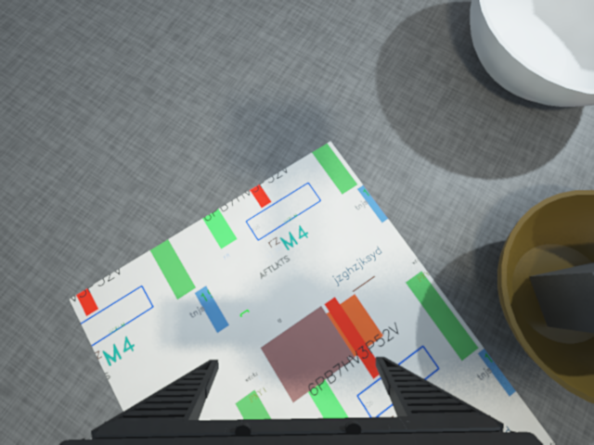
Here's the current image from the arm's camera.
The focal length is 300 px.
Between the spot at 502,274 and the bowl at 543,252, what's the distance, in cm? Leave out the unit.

6.4

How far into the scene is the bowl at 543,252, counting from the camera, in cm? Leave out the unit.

20.7

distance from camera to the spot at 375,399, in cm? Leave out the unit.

18.8

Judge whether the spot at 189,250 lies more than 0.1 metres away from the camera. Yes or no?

yes

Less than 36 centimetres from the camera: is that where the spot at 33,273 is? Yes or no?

yes

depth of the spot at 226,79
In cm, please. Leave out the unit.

23.8

